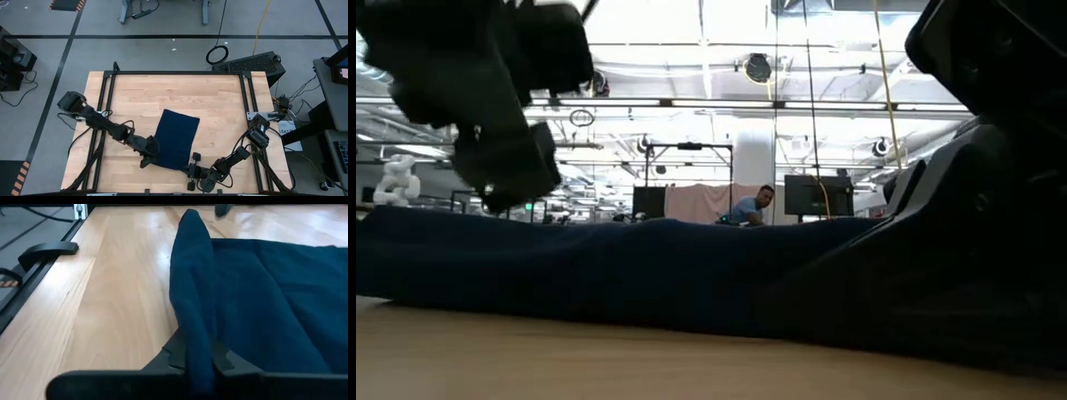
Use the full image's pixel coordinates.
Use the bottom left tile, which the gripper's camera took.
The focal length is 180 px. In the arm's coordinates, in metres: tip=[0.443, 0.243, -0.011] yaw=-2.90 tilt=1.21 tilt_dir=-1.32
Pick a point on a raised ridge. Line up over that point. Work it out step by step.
Raised ridge: at (191, 268)
Where the gripper would land: (191, 332)
Error right in the picture: about 0.003 m
Error up in the picture: about 0.061 m
Picture right, in the arm's axes = (cos(yaw), sin(yaw)) = (cos(-2.90), sin(-2.90)) = (-0.971, -0.239)
Picture up, in the arm's axes = (-sin(yaw), cos(yaw)) = (0.239, -0.971)
Move = error right * picture right + error up * picture up = 0.003 * (-0.971, -0.239) + 0.061 * (0.239, -0.971) = (0.012, -0.060) m
Goal = tip + move = (0.443, 0.243) + (0.012, -0.060) = (0.455, 0.183) m
Distance to move = sqrt(0.012^2 + (-0.060)^2) = 0.061 m
Already lined up (within 0.02 m)? 0.061 >= 0.02, so no
